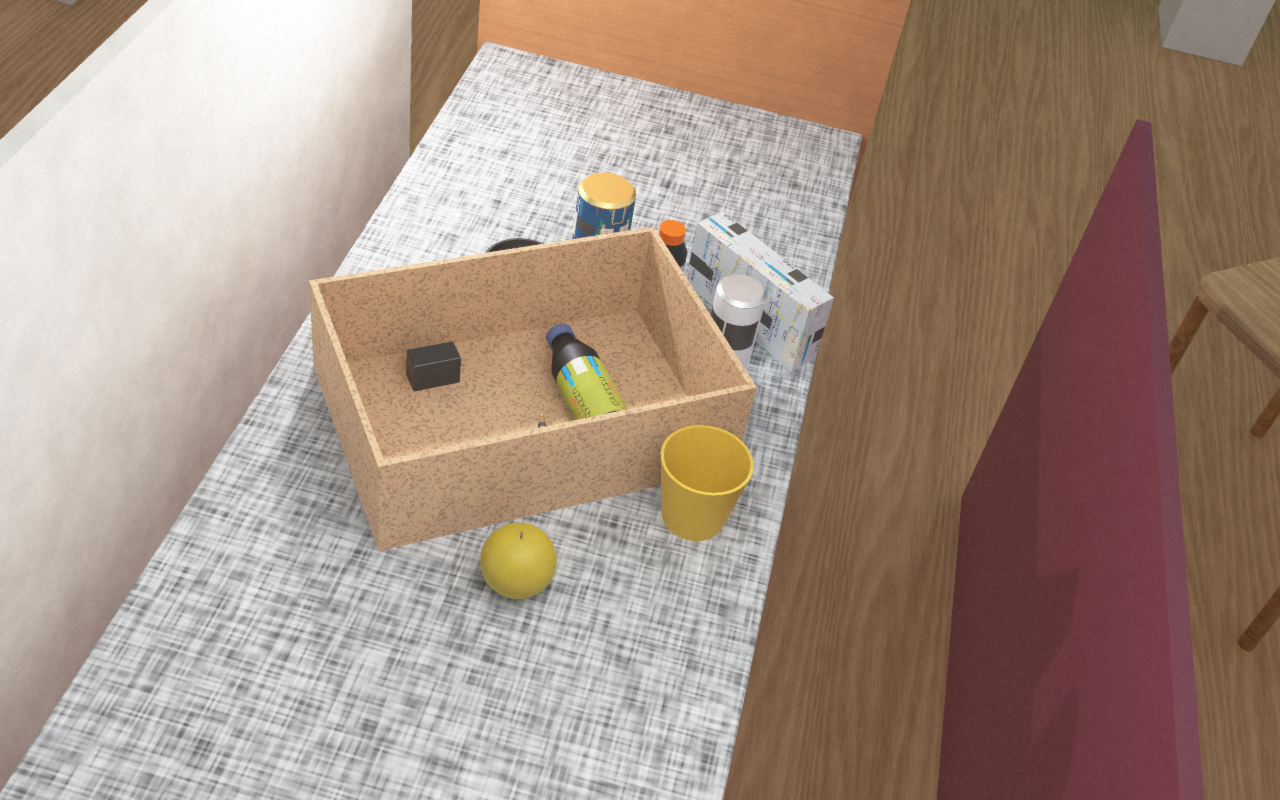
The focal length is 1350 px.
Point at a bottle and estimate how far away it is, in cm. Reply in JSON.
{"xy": [581, 375], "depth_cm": 140.6}
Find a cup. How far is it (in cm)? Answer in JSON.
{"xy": [704, 471], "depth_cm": 136.4}
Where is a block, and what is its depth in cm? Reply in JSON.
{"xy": [433, 366], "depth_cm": 141.3}
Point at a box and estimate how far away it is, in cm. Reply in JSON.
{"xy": [784, 285], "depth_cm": 149.2}
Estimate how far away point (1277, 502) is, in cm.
246.0
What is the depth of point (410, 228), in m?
1.623
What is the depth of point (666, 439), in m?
1.314
